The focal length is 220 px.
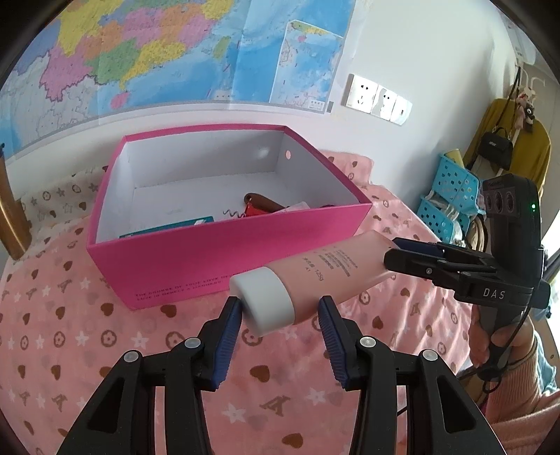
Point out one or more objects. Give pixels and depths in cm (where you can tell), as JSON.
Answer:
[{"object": "white cap", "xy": [266, 301], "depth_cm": 11.1}, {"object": "pink box", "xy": [224, 259], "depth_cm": 19.5}, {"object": "pink tube", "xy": [315, 273], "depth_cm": 13.2}, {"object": "brown handle", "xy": [259, 203]}]

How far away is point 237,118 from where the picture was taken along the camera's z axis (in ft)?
1.129

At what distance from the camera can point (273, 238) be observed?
20.5 cm

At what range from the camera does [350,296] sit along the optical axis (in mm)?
142

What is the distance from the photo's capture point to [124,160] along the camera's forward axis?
0.248 m

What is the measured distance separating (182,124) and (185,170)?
3.38 inches

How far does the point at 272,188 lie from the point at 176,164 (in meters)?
0.182

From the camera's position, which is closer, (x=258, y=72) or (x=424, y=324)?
(x=424, y=324)

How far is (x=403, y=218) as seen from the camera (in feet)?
1.421

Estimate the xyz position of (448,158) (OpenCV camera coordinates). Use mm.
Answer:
(680, -357, 620)

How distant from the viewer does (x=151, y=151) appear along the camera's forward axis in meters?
0.281

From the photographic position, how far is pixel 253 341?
0.202 metres

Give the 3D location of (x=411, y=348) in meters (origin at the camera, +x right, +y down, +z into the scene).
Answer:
(0.166, 0.130, 0.216)

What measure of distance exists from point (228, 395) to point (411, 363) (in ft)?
0.534

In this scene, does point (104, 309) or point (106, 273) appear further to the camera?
point (104, 309)

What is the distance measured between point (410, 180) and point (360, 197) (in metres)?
0.633

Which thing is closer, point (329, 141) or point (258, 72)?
point (258, 72)

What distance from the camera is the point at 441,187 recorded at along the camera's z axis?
695 millimetres
